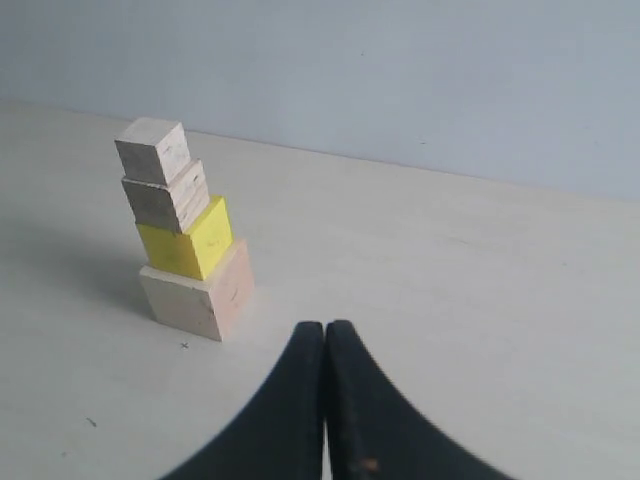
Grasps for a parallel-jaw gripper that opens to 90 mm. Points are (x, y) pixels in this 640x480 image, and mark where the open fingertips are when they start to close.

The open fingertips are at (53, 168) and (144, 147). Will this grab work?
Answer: No

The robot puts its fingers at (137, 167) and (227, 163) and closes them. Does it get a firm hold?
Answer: No

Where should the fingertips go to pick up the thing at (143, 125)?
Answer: [[110, 168], [199, 146]]

